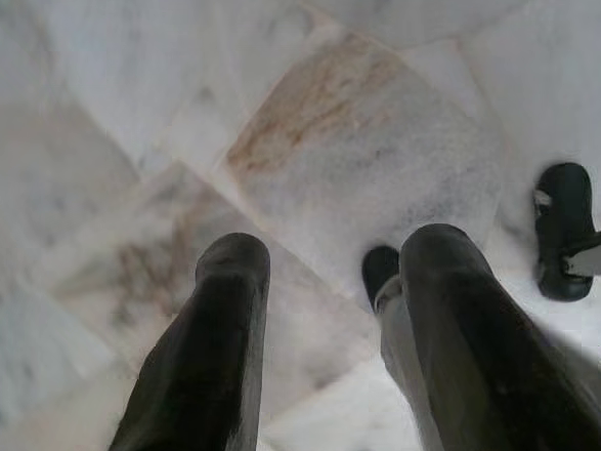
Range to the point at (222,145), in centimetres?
Approx. 62.7 cm
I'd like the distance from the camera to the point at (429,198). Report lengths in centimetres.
Approx. 60.4 cm
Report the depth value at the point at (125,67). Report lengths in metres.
Approx. 0.628 m
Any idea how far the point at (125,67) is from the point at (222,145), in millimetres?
Approx. 186 mm
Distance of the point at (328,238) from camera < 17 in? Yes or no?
No
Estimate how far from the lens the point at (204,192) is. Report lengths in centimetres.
Approx. 63.5 cm
